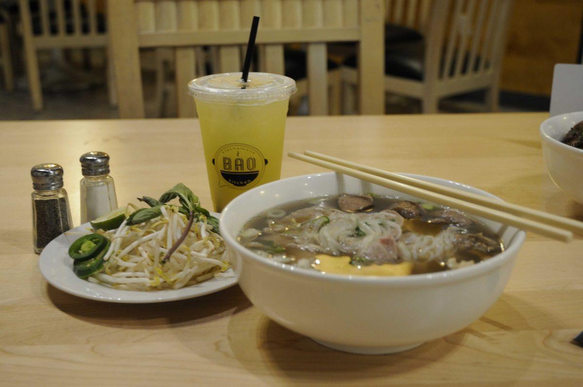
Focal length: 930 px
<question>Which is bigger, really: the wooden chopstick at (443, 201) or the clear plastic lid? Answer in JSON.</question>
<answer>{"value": "wooden chopstick"}</answer>
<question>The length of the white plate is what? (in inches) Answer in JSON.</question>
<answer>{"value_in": 6.0}</answer>
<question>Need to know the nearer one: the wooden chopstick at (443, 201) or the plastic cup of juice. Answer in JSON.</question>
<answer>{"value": "wooden chopstick"}</answer>
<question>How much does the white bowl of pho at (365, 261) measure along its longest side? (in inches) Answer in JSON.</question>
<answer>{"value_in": 7.9}</answer>
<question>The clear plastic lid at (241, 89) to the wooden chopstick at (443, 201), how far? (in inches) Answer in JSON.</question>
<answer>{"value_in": 10.1}</answer>
